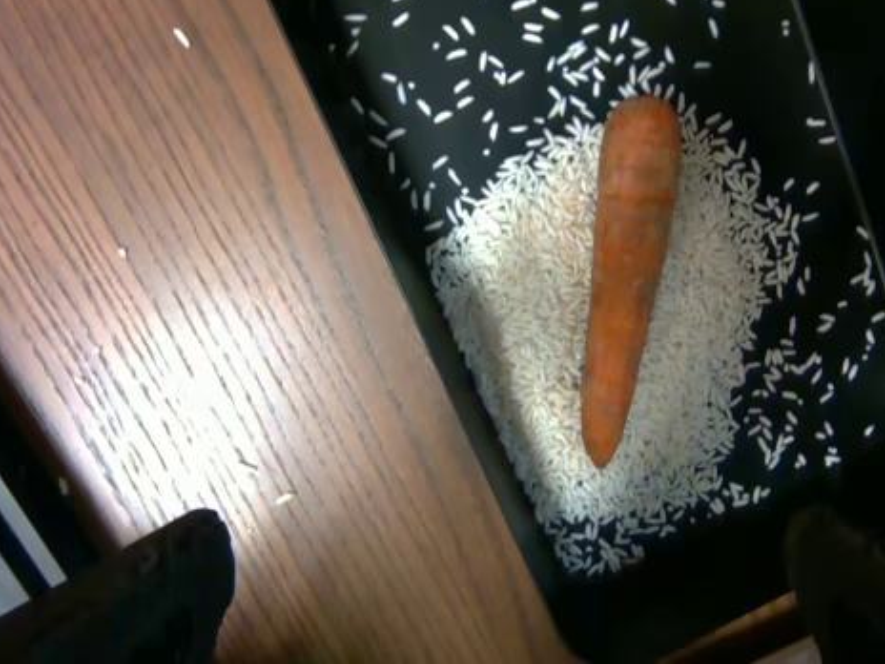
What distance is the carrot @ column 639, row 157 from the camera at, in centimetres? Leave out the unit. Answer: 20.0
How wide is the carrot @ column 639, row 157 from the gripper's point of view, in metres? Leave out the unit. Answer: 0.022
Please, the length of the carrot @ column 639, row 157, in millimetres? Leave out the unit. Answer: 122
